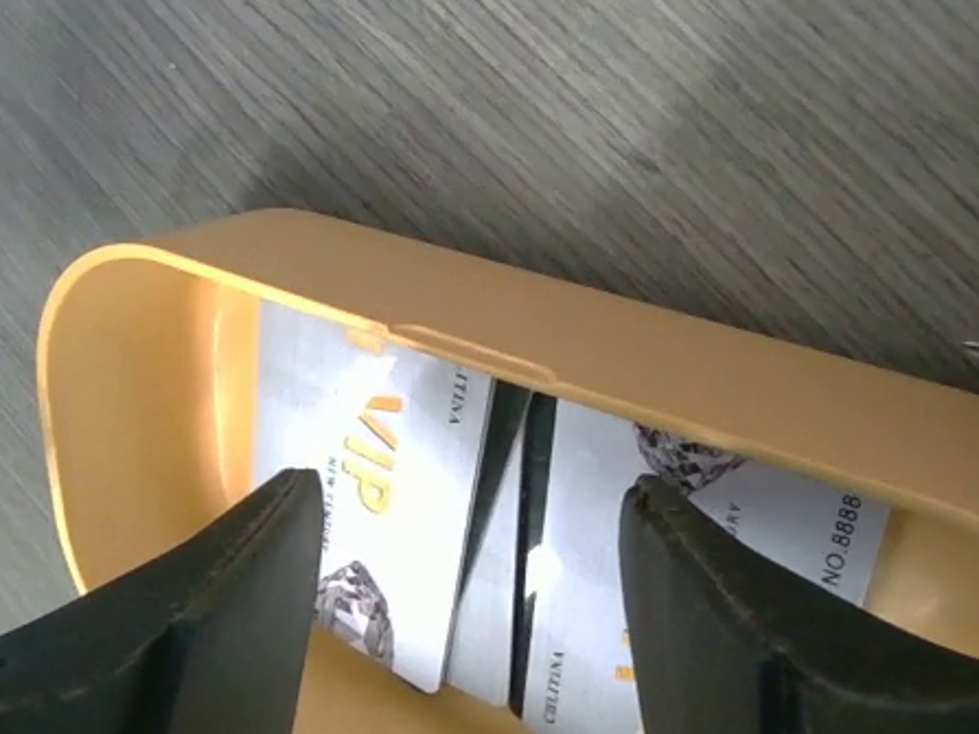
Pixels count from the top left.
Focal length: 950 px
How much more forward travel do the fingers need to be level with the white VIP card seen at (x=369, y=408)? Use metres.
0.027 m
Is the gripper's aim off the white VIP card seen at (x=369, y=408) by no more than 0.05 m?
yes
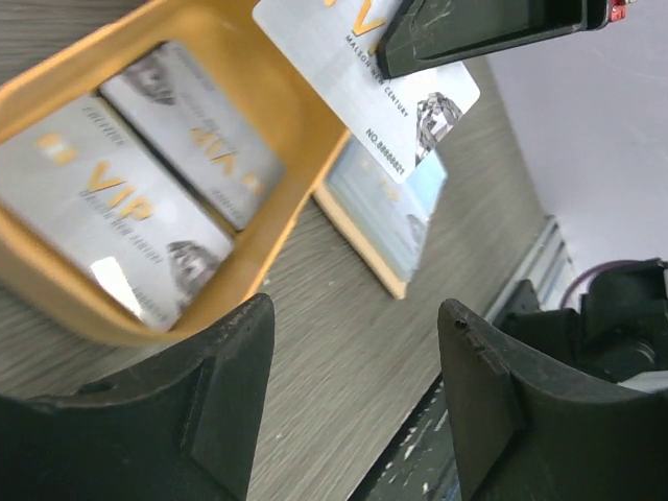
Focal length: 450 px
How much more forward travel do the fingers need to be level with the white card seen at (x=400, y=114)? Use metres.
0.074 m
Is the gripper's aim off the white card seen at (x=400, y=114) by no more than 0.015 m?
no
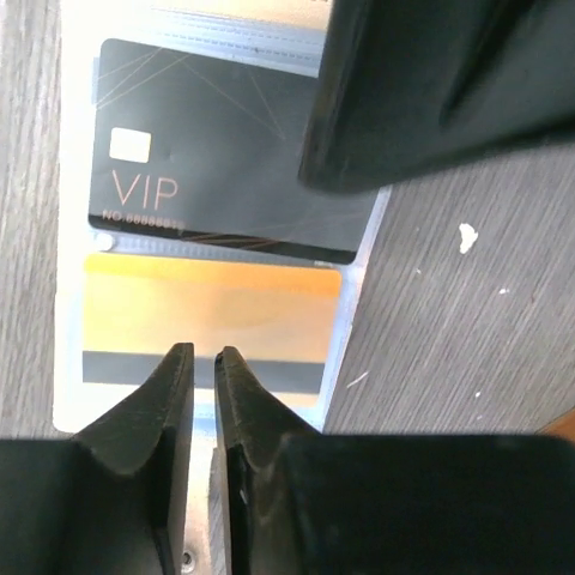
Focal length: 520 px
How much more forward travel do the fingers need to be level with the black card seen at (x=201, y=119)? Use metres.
0.047 m
